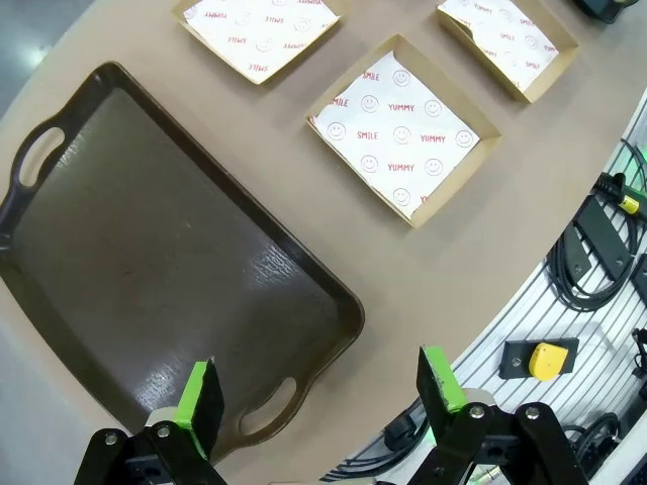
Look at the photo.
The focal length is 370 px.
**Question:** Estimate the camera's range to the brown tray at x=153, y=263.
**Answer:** 34.1 cm

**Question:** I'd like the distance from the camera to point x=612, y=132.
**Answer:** 34.6 cm

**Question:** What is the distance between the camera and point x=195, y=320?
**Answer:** 34.4 cm

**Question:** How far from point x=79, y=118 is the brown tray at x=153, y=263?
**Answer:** 19.0 cm

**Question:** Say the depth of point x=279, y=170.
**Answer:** 34.1 cm

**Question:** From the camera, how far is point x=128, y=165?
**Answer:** 33.5 cm

